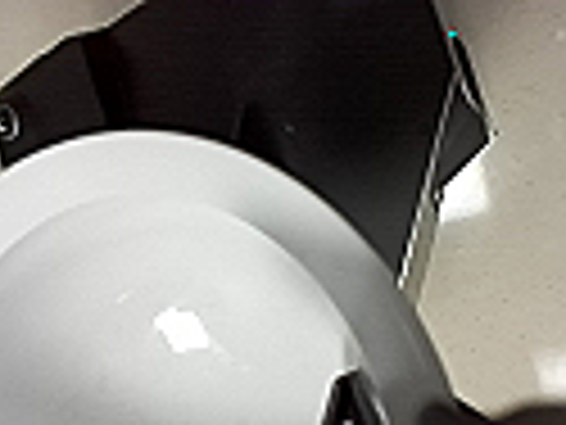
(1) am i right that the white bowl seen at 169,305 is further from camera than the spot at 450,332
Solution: No
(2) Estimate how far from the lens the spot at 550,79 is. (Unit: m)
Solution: 0.576 meters
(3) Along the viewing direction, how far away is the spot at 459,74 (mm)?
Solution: 364 millimeters
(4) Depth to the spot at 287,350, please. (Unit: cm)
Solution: 14.2 centimeters
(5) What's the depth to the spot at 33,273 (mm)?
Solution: 157 millimeters
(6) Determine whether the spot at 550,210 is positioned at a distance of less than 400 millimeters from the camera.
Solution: No
